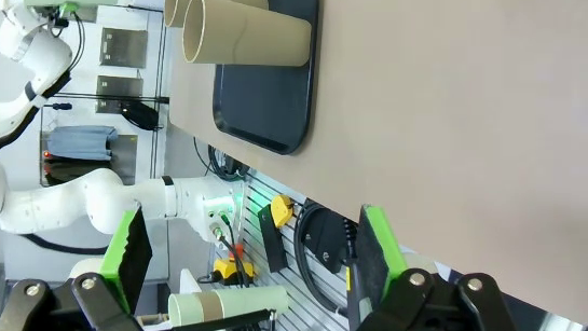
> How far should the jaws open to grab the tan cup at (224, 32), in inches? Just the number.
2.8
